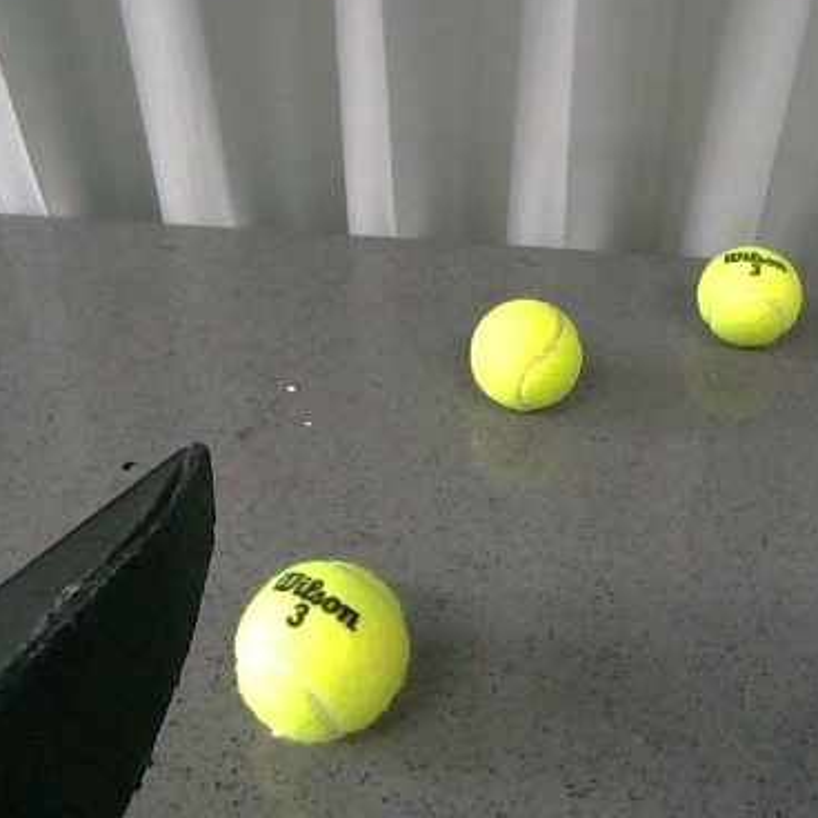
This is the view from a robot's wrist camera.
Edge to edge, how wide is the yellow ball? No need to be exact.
7 centimetres

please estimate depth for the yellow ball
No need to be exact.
32 centimetres

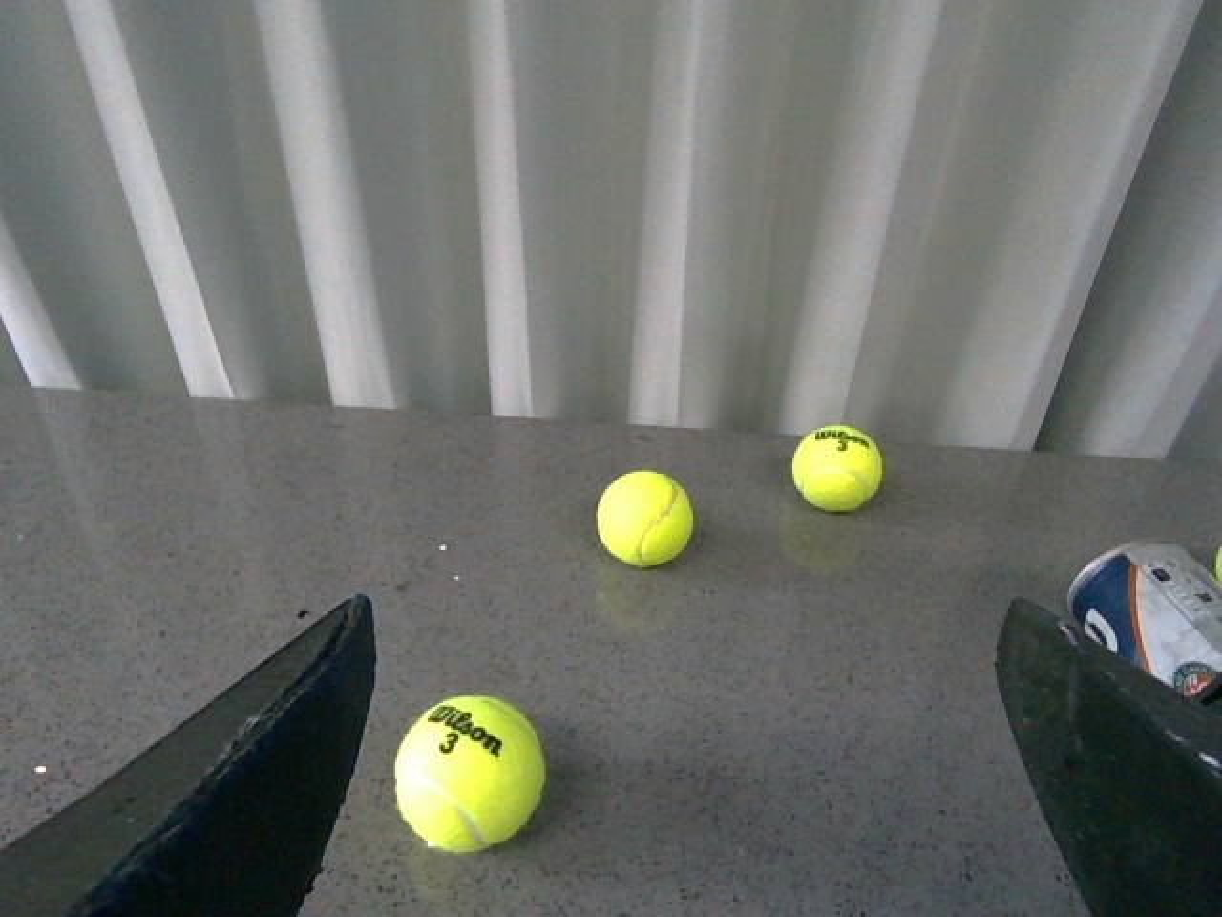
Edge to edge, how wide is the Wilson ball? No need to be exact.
7 centimetres

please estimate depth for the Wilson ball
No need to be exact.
32 centimetres

